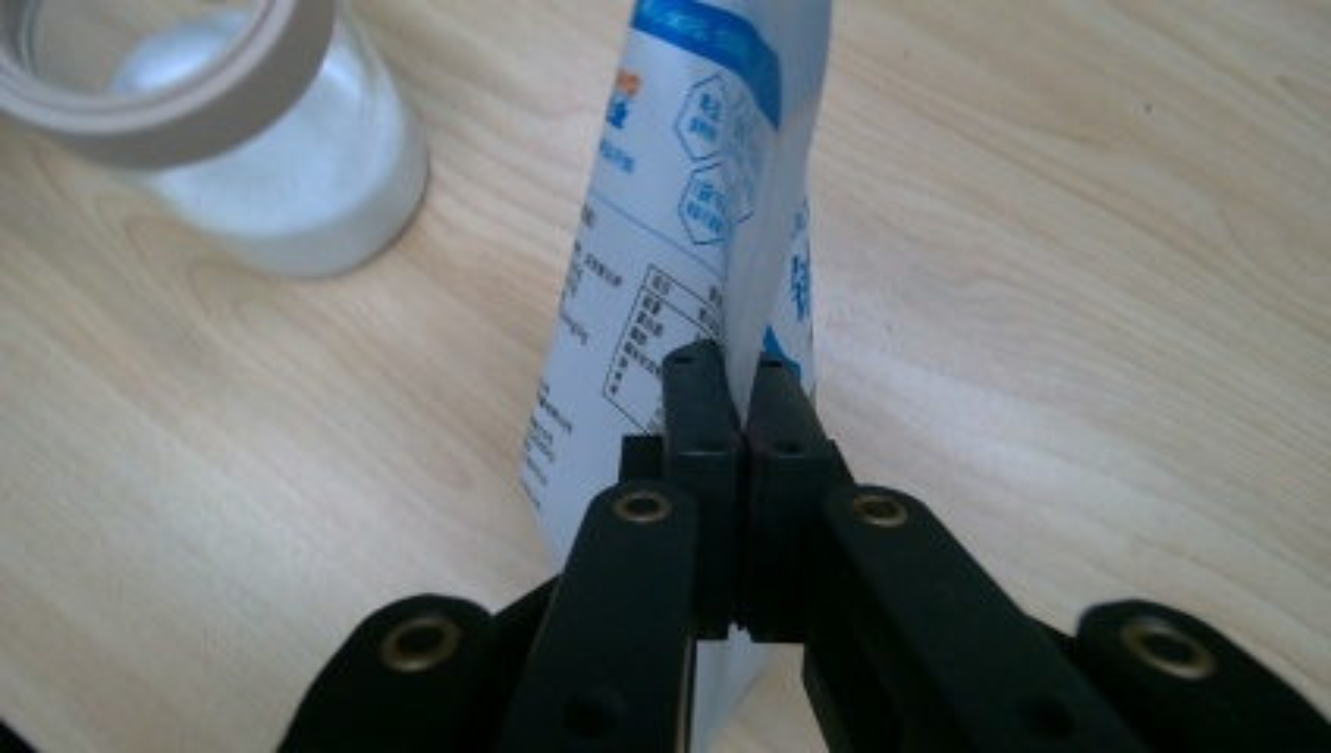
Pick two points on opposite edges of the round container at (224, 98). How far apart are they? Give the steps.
Real size ≈ 9.7 cm
Edge pixels: (54, 138), (422, 138)
Size in the image = 422 - 54 = 368 px
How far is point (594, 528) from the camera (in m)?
0.070
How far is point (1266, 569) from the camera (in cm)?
21.6
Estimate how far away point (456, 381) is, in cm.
22.6
